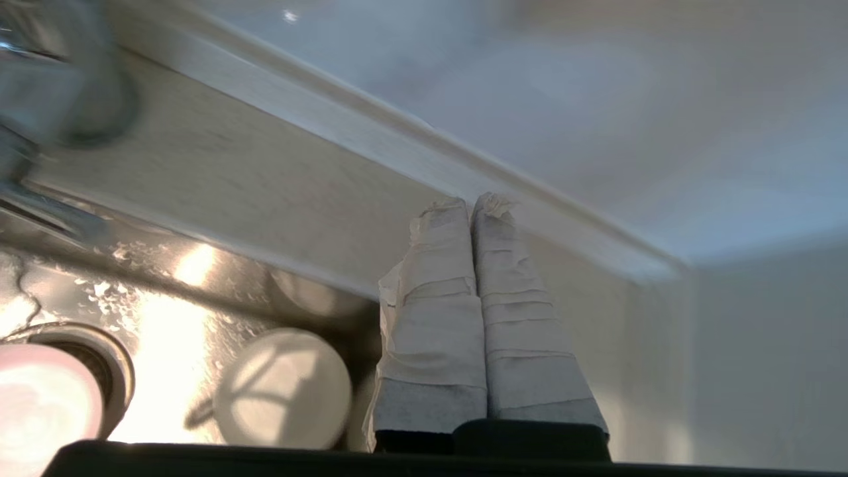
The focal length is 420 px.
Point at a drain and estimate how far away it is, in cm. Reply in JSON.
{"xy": [77, 338], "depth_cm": 36.2}
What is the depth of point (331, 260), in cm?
25.1
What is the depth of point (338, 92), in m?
0.23
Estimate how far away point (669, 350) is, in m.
0.34
